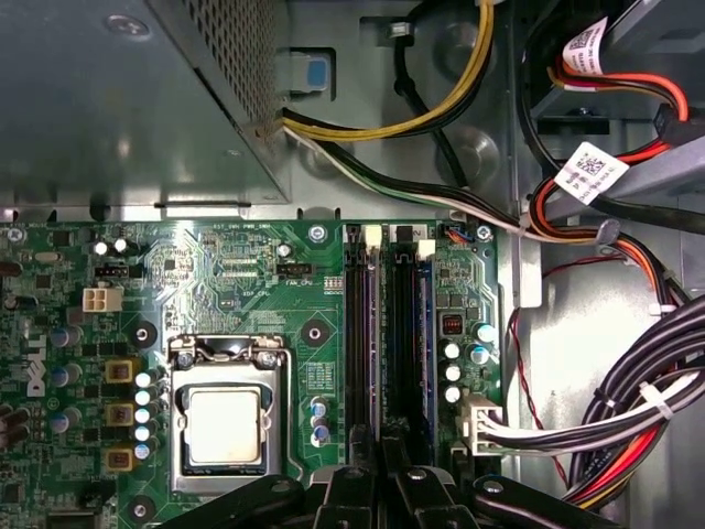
- the processor socket located at <225, 424>/pixel <649, 408> closer to camera: pixel <649, 408>
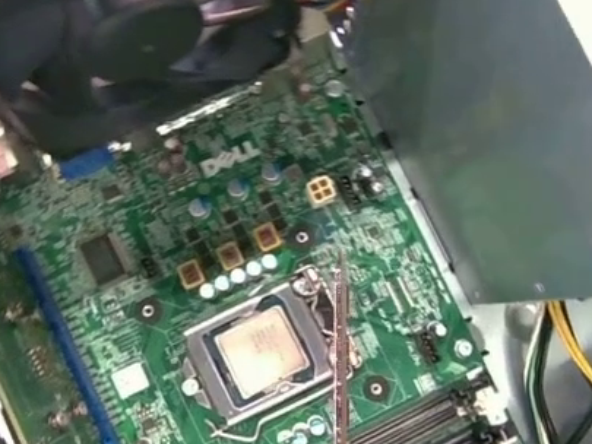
- pixel <110, 41>/the CPU socket located at <257, 361> closer to camera: pixel <110, 41>
